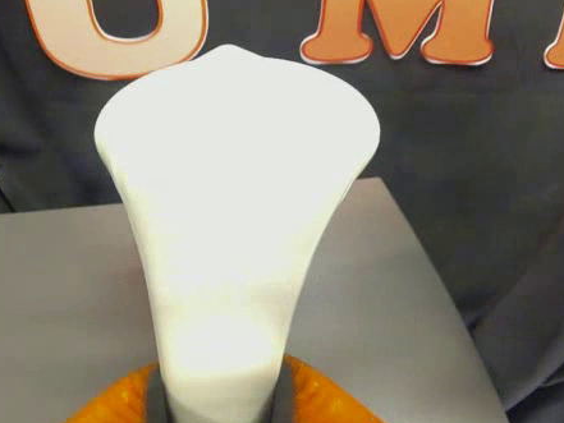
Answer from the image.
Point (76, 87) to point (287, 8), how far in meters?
Somewhere around 0.405 meters.

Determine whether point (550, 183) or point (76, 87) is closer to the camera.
Point (76, 87) sits closer.

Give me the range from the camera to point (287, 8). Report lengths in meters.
I'd estimate 0.581 meters.

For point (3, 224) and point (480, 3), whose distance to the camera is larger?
Point (480, 3), by depth.

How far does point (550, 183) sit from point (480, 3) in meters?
I get 0.559 meters.

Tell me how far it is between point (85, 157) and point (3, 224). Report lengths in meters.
Close to 0.479 meters.

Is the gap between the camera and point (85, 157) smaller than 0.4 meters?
No

